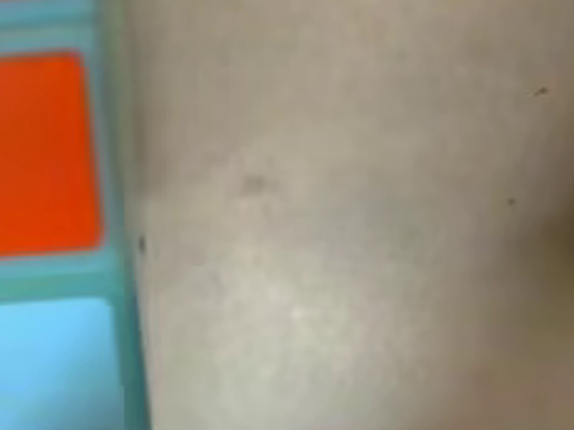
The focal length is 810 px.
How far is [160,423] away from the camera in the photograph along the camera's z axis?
136 mm

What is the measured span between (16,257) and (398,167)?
76 millimetres

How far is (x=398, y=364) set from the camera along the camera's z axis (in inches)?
5.45

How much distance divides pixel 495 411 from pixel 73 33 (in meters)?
0.114

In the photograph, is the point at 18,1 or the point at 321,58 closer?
the point at 18,1

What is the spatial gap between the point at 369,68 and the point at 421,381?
0.054 m

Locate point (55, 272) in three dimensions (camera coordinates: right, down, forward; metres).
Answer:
(-0.018, 0.004, 0.060)

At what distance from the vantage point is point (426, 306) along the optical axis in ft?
0.442

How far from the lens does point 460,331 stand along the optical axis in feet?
0.452

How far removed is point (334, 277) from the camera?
13.0cm

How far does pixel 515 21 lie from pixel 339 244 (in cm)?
4.0

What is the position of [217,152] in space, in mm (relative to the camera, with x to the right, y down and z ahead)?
(-10, -9, 118)

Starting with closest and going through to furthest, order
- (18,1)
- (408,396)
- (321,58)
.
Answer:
(18,1) < (321,58) < (408,396)

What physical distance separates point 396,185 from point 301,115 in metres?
0.018

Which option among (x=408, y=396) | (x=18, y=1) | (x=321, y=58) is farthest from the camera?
(x=408, y=396)

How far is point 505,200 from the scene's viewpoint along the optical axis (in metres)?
0.129

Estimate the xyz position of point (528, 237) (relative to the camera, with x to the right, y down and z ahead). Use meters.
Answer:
(0.035, 0.003, 0.133)

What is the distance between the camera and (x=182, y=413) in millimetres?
136

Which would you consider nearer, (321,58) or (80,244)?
(80,244)

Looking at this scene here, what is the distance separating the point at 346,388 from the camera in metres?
0.139

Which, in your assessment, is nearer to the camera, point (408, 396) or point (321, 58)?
point (321, 58)

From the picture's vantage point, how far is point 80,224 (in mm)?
59

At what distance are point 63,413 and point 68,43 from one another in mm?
32
